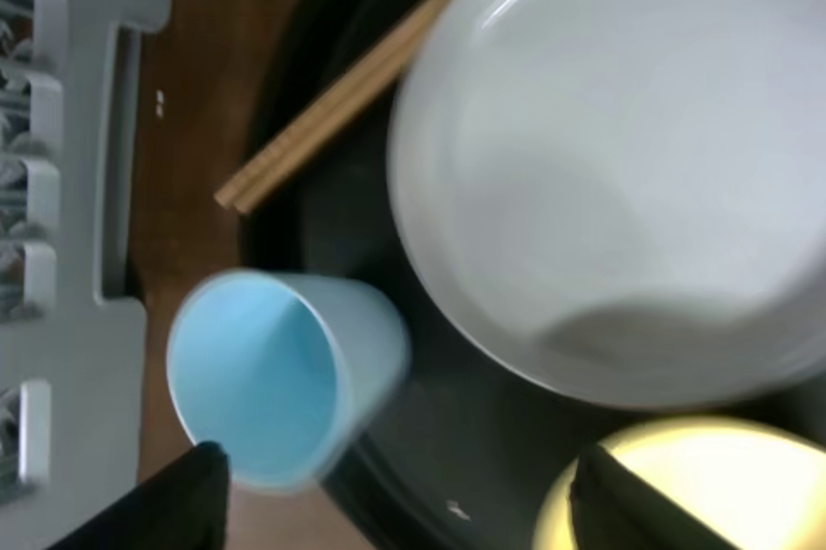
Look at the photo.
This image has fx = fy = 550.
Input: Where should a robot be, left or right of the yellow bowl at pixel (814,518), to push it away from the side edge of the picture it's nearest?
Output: right
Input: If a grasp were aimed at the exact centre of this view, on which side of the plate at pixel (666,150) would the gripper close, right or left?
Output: left
